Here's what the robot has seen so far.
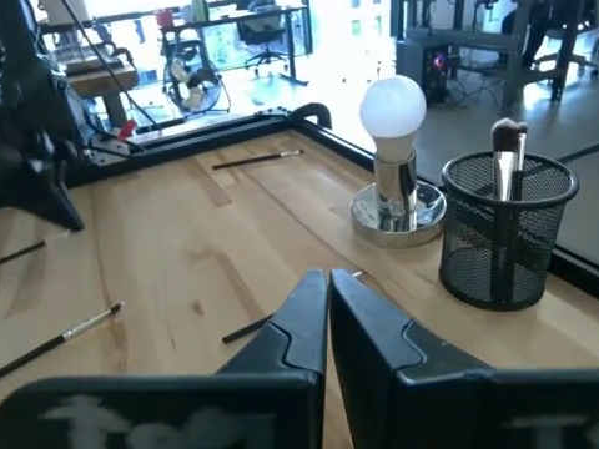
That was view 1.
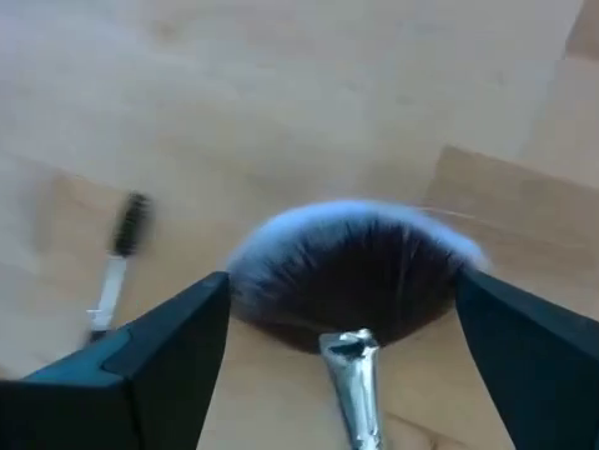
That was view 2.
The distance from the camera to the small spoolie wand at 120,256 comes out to 15 centimeters.
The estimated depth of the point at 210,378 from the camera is 9 centimeters.
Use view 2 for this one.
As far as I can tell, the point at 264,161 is 13 centimeters from the camera.
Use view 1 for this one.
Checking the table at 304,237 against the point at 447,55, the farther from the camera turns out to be the point at 447,55.
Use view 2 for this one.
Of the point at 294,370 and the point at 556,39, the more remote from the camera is the point at 294,370.
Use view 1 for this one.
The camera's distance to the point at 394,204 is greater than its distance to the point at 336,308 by 31 centimeters.
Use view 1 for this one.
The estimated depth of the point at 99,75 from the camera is 146 centimeters.
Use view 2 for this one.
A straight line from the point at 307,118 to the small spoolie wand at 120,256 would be 8 centimeters long.
